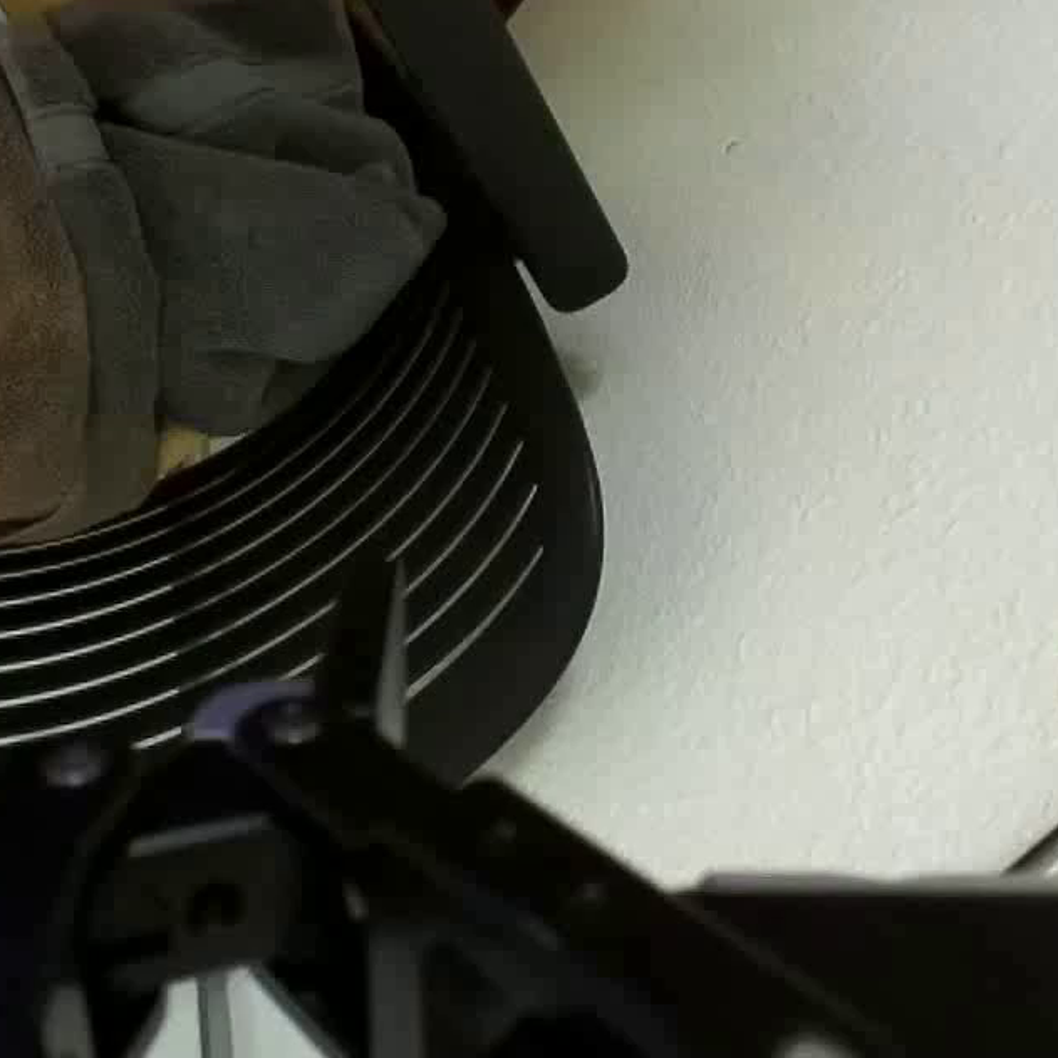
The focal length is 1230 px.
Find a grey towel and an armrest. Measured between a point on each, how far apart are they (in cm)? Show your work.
Grey towel: at (88, 225), depth ≈ 66.8 cm
Armrest: at (453, 49), depth ≈ 61.3 cm
Gap across the image ≈ 21.5 cm
Depth gap = 66.8 − 61.3 = 5.5 cm
Distance = √(gap across the image² + depth gap²) = √(21.5² + 5.5²) = 22.2 cm
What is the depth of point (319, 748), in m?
0.112
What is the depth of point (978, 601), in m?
0.560
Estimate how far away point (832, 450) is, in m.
0.656
